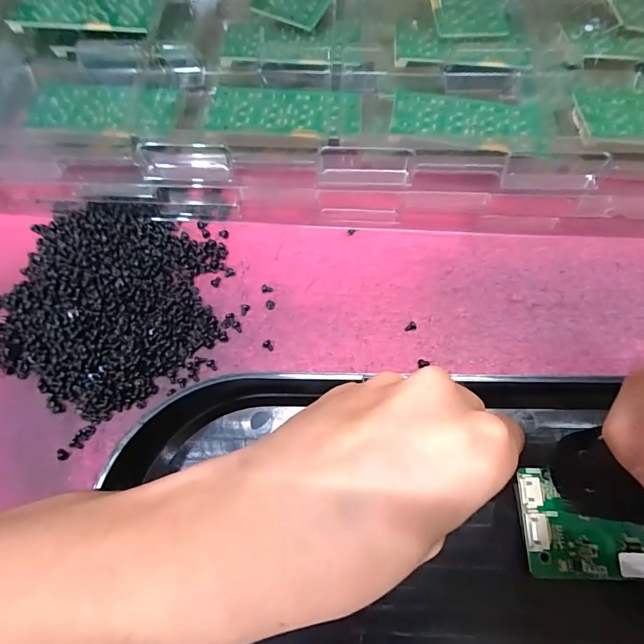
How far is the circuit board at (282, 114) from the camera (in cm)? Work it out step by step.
Opposite edges: (208, 108), (361, 115)
Physical size ≈ 9.5 cm
Size in the image = √((361 - 208)² + (115 - 108)²) = 153 px
Focal length ≈ 430 px
Depth = focal length · physical size / size in the image = 430 · 9.5 / 153 = 26.7 cm
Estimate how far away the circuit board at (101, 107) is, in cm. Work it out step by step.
Opposite edges: (28, 107), (176, 111)
Physical size ≈ 9.3 cm
Size in the image = √((176 - 28)² + (111 - 107)²) = 148 px
Depth = focal length · physical size / size in the image = 430 · 9.3 / 148 = 27.0 cm
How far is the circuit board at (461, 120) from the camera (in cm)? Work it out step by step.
Opposite edges: (392, 113), (553, 129)
Physical size ≈ 9.8 cm
Size in the image = √((553 - 392)² + (129 - 113)²) = 162 px
Depth = focal length · physical size / size in the image = 430 · 9.8 / 162 = 26.0 cm
